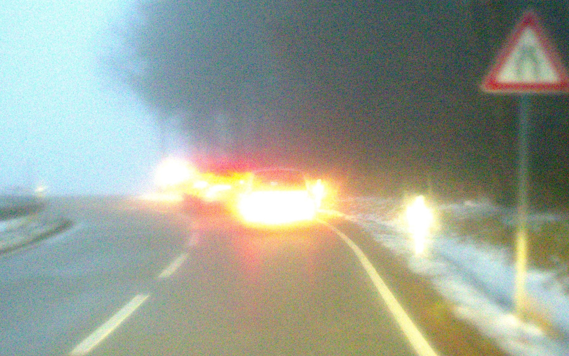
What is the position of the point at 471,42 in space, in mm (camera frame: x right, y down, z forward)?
(1692, -1222, 9864)

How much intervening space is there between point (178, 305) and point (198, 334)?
1853 millimetres

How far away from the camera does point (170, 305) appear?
11.5 meters

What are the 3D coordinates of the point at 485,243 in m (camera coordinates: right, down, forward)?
(3.98, 1.30, 21.59)

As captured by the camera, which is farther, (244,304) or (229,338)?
(244,304)

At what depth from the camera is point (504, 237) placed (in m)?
21.5

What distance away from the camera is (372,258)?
17244 millimetres

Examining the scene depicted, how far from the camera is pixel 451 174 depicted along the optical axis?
37.6 meters

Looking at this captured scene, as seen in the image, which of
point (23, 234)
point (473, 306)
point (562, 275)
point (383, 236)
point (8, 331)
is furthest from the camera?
point (23, 234)

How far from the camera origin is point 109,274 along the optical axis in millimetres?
15295

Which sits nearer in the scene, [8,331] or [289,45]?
[8,331]

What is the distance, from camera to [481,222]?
83.9 feet

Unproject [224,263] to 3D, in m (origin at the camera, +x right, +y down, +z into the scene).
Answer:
(-0.91, 1.28, 16.53)

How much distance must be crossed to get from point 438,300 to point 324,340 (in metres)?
2.54

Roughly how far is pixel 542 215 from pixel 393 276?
1065 cm

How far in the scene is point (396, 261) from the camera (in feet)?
53.8

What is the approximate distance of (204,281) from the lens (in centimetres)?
1417

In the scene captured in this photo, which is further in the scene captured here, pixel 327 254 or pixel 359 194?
pixel 359 194

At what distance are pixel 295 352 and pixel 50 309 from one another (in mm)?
3764

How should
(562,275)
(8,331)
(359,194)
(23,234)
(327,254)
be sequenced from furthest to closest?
(359,194) > (23,234) > (327,254) > (562,275) > (8,331)

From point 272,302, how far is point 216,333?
228 centimetres

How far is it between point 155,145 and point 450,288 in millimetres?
42053

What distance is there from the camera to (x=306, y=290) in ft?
42.7
